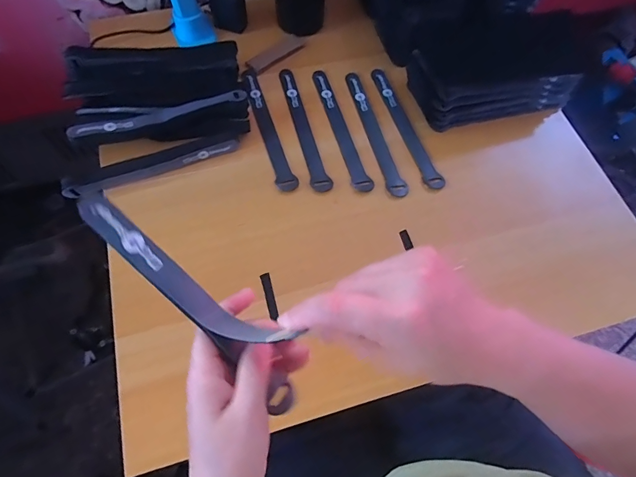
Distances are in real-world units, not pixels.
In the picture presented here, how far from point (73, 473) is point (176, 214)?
649 mm

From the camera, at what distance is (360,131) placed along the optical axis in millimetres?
506

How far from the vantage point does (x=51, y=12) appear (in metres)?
0.601

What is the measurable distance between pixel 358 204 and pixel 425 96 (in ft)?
0.558

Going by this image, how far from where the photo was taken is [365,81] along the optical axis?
0.548 meters

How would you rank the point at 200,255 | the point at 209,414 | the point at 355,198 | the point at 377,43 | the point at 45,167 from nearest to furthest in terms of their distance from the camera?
1. the point at 209,414
2. the point at 200,255
3. the point at 355,198
4. the point at 377,43
5. the point at 45,167

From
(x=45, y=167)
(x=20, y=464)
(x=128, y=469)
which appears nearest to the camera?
(x=128, y=469)

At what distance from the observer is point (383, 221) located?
1.479 ft

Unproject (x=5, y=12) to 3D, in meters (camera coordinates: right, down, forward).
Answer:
(-0.479, -0.346, 0.592)

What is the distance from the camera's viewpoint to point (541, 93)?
0.511 m

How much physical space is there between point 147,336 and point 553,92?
580 millimetres

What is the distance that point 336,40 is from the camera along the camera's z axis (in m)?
0.594

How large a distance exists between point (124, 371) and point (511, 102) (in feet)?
1.812

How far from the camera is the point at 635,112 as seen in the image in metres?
0.683

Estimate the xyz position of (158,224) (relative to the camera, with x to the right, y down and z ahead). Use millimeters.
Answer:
(-173, -16, 421)

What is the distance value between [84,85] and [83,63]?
0.028m

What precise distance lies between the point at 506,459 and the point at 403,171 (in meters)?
0.327

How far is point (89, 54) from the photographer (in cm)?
48.1

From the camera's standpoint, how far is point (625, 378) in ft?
0.857

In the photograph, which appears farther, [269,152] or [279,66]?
[279,66]

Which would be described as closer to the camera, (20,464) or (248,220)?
(248,220)

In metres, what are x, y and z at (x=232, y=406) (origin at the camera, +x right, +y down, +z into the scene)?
(-0.052, 0.103, 0.238)
